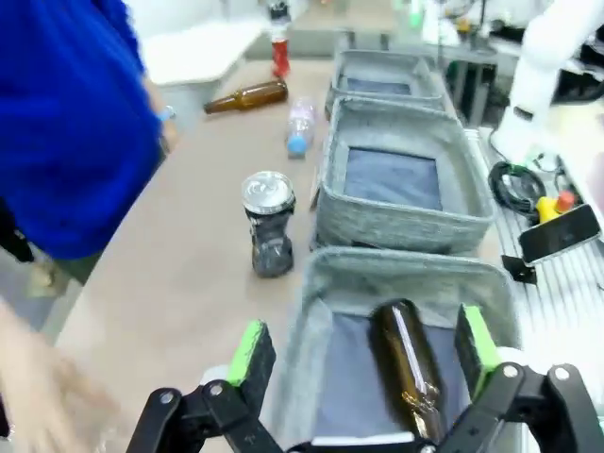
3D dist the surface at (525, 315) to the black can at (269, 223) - 466 millimetres.
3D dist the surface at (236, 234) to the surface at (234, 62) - 667 millimetres.
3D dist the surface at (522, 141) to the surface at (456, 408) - 732 millimetres.
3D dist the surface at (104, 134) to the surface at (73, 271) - 276 millimetres.
